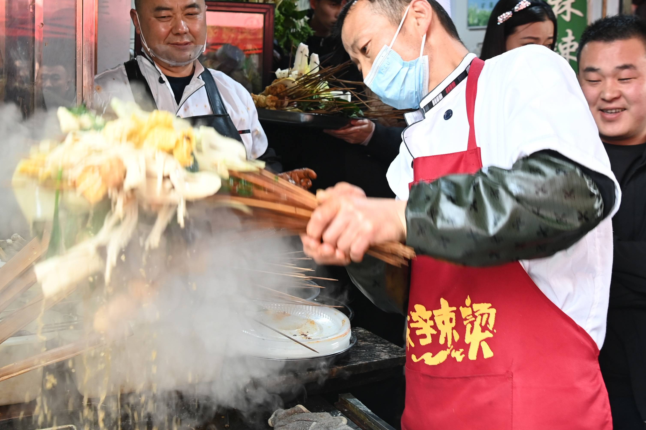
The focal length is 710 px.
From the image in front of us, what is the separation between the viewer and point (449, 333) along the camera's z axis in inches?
75.8

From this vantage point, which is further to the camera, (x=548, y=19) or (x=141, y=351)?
(x=548, y=19)

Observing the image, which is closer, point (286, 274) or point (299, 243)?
point (286, 274)

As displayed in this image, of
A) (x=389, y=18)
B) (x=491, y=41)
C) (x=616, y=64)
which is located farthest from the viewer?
(x=491, y=41)

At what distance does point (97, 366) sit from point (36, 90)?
3.81ft

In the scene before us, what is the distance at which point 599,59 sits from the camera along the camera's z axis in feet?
8.54

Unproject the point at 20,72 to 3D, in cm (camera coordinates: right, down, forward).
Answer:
(-109, -51, 247)

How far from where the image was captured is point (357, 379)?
2.33 metres

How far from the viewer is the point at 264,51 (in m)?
4.65

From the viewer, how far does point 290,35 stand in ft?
17.2

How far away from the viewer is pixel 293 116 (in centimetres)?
339

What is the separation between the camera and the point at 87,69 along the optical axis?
2.48 meters

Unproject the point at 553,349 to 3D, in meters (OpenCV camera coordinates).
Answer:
(0.57, 0.33, 1.81)

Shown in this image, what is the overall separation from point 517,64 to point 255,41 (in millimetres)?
3156

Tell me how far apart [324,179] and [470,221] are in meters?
2.95

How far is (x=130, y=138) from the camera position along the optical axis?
1.41 m

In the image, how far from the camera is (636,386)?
2523 millimetres

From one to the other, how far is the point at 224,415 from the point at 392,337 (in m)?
2.42

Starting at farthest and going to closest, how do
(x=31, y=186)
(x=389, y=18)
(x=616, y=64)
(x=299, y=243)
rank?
(x=299, y=243)
(x=616, y=64)
(x=389, y=18)
(x=31, y=186)

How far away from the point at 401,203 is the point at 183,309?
0.81 metres

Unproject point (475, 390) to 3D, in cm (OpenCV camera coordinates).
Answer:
(39, 45, 188)

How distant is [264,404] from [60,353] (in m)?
0.65

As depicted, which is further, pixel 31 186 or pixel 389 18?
pixel 389 18
